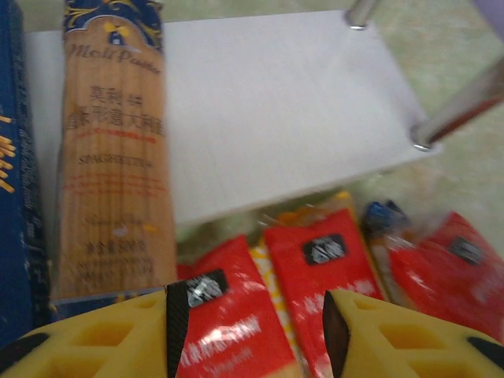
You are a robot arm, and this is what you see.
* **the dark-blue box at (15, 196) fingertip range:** 0.166 metres
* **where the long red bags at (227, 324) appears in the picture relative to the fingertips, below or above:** below
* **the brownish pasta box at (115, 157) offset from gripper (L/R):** left 0.095 metres
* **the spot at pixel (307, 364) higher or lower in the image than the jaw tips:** lower
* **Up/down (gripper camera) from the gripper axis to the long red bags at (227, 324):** down
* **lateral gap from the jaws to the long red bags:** left 0.020 metres
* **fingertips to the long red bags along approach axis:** 0.079 metres
